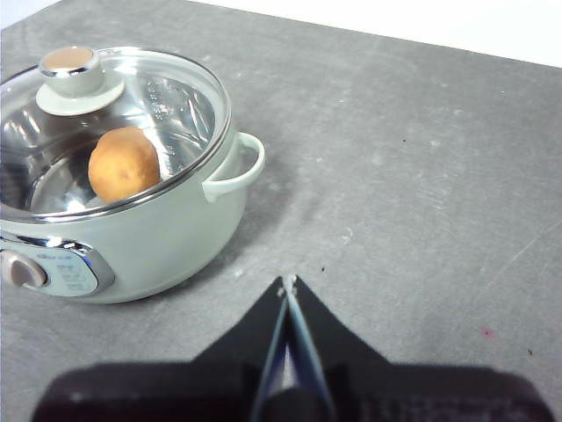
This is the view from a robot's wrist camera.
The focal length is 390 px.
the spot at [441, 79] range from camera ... 0.638 meters
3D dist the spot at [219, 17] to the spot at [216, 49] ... 0.140 meters
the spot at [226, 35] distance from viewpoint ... 0.754 meters
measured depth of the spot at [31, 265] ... 0.300 meters
